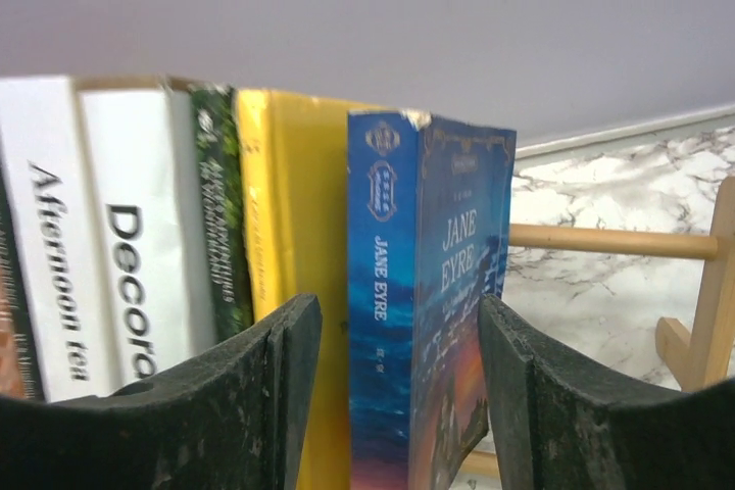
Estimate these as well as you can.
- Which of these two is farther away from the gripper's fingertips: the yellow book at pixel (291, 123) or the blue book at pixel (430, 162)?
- the yellow book
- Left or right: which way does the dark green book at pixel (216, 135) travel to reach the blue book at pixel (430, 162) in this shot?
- right
